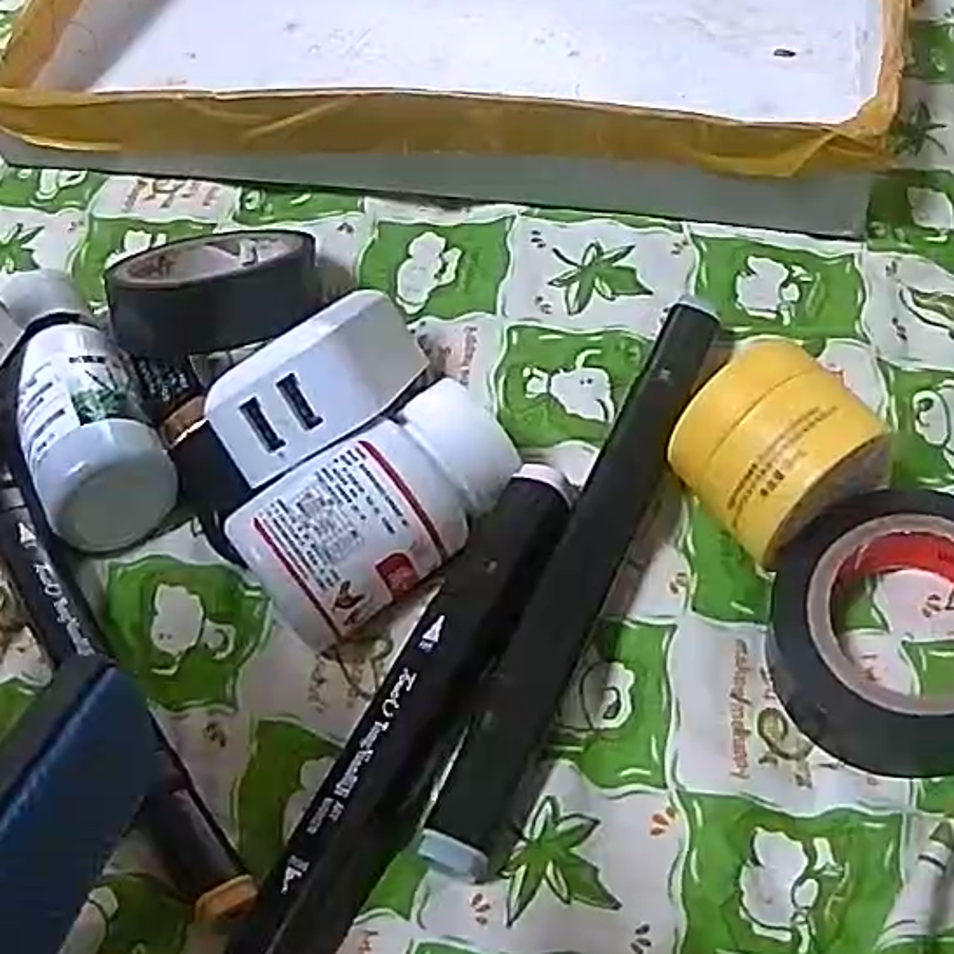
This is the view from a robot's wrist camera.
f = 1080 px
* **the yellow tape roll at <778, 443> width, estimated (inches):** 1.6
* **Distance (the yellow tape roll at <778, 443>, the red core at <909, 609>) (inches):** 1.9
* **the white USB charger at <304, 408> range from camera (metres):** 0.223
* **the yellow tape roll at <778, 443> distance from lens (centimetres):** 21.3
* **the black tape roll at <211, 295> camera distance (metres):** 0.251
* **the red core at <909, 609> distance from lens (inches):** 8.7
